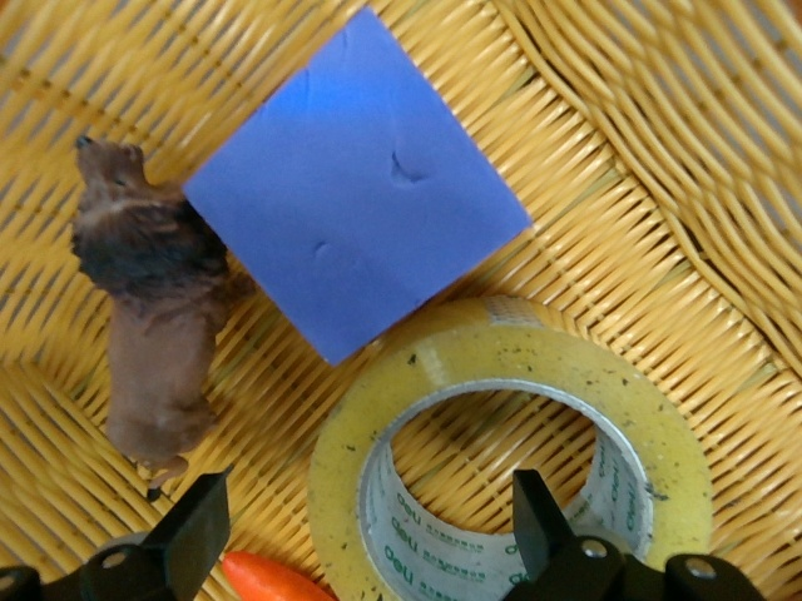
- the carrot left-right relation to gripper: left
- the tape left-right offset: right by 0.4 centimetres
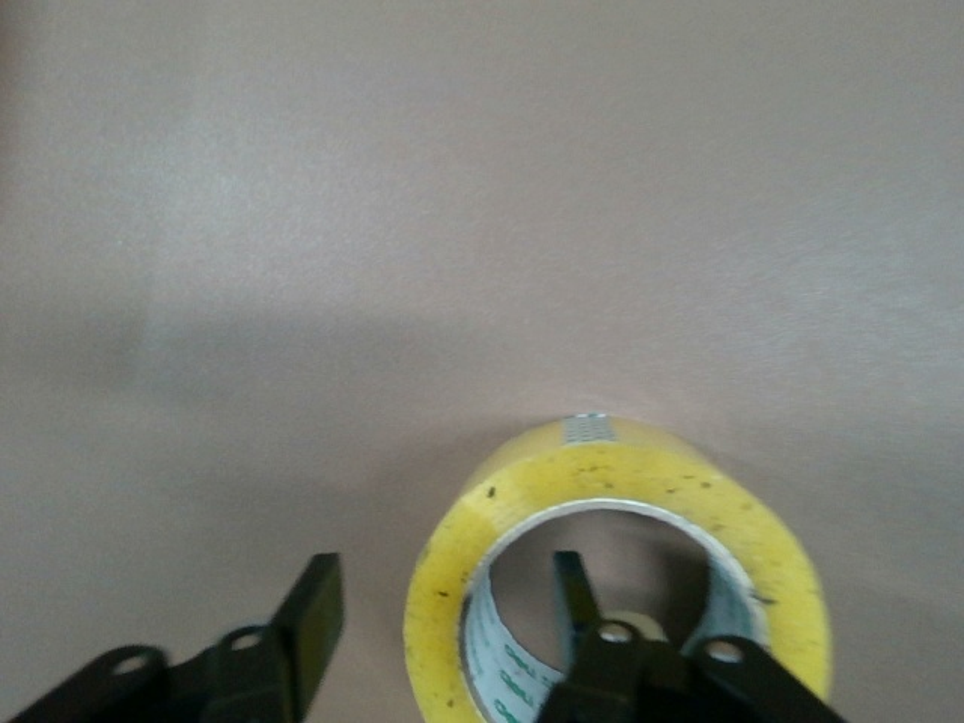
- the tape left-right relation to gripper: right
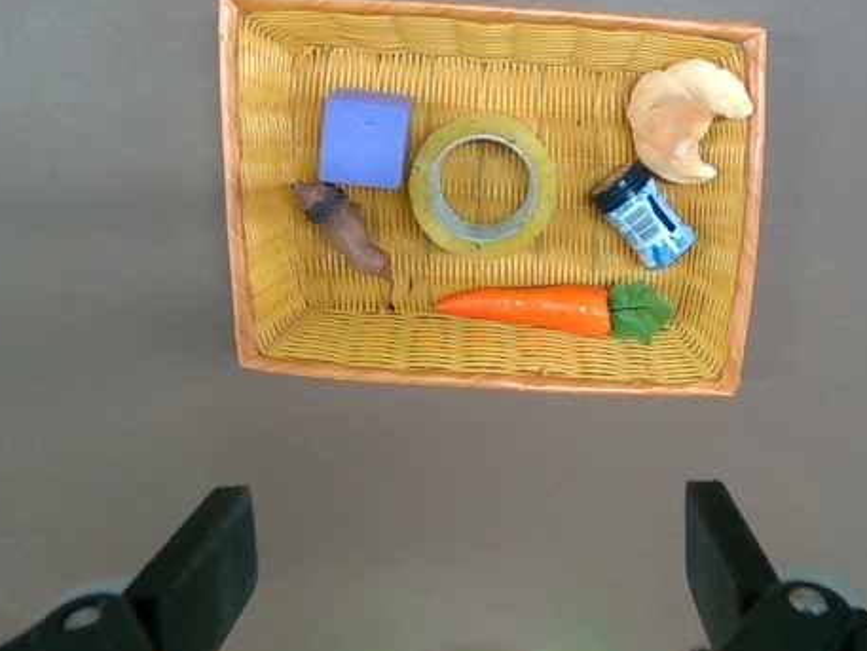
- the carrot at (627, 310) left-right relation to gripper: right
